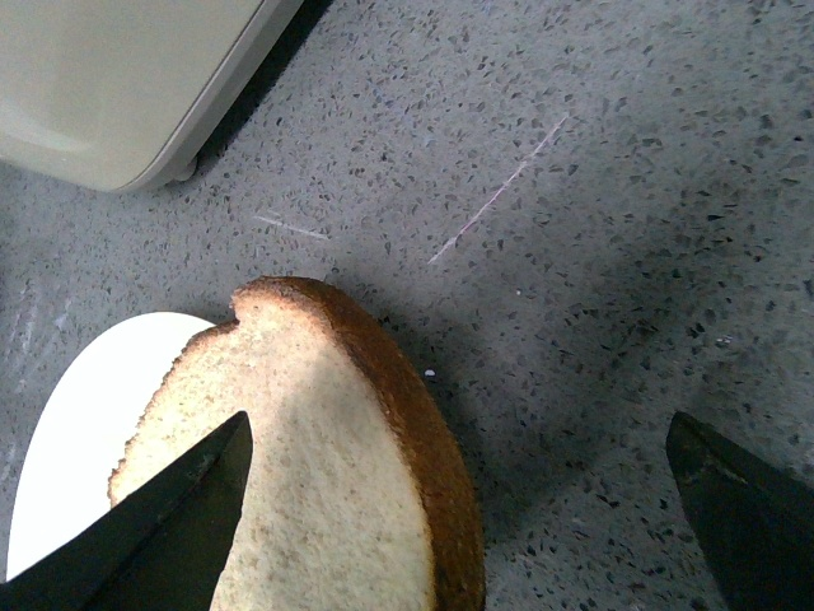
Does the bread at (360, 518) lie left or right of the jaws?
Left.

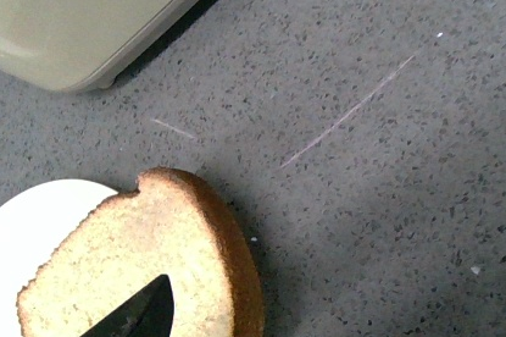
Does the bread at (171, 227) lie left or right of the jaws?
Left.

